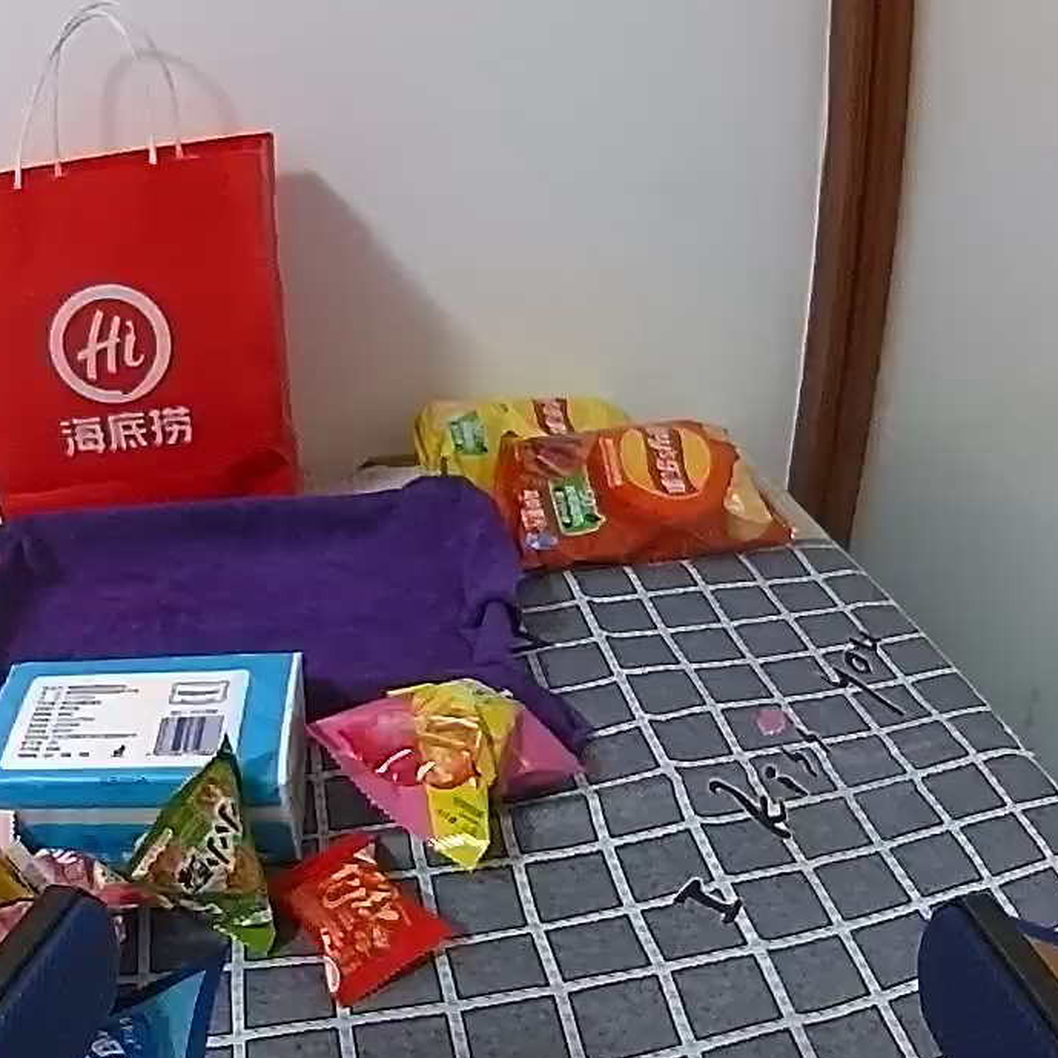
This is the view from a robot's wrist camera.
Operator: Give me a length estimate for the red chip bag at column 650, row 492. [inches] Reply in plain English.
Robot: The overall length of the red chip bag at column 650, row 492 works out to 7.0in.
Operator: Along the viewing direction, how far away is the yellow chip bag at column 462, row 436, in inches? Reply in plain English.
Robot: The yellow chip bag at column 462, row 436 sits 27.0in from the camera.
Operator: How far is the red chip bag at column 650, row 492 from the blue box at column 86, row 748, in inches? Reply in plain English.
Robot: Straight-line distance, the red chip bag at column 650, row 492 to the blue box at column 86, row 748: 15.6in.
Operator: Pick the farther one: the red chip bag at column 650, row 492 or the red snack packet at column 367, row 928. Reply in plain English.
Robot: Depth comparison of the red chip bag at column 650, row 492 and the red snack packet at column 367, row 928: the farther is the red chip bag.
